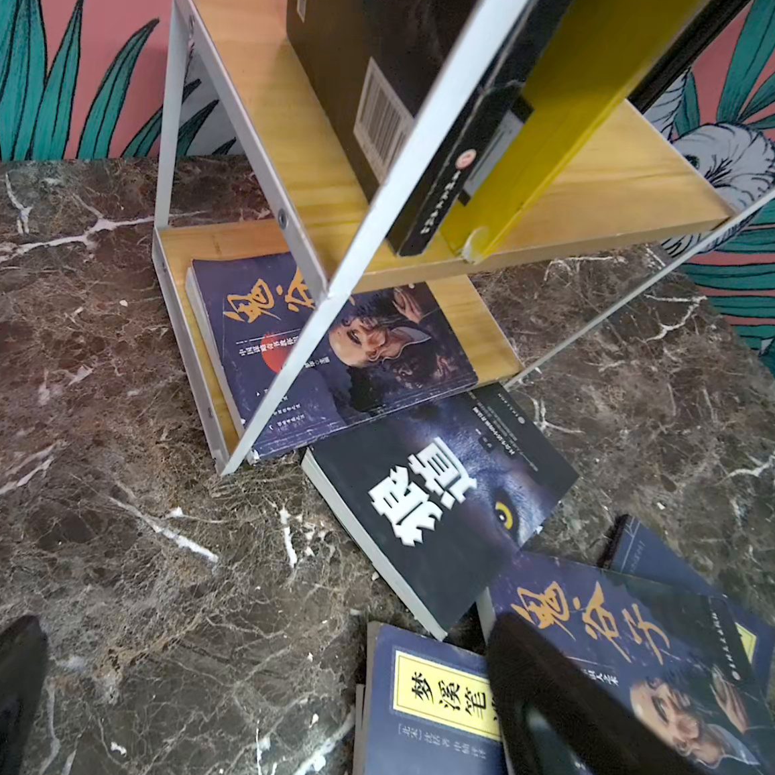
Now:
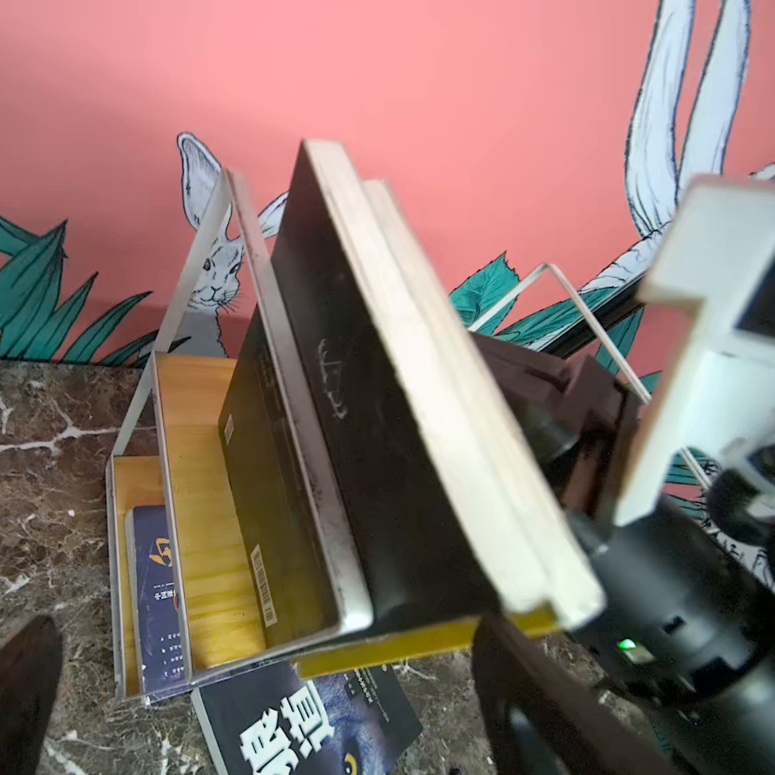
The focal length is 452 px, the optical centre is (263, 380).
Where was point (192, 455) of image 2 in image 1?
[250, 69]
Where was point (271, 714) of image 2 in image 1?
[399, 471]
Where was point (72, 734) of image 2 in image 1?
[176, 511]
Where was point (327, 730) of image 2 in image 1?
[468, 482]
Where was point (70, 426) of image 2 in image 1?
[100, 219]
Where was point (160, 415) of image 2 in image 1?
[195, 34]
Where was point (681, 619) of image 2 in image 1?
out of view
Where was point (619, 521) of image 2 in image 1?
out of view
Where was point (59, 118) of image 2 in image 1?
out of view
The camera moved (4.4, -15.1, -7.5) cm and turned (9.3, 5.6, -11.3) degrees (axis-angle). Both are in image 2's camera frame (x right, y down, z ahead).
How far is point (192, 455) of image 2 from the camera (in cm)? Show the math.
In image 1: (250, 69)
Lens distortion: small, but non-square pixels can throw off triangulation
Depth by eye ≈ 31.0 cm
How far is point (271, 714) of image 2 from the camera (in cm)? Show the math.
In image 1: (399, 471)
Lens distortion: small, but non-square pixels can throw off triangulation
Depth by eye ≈ 42.3 cm
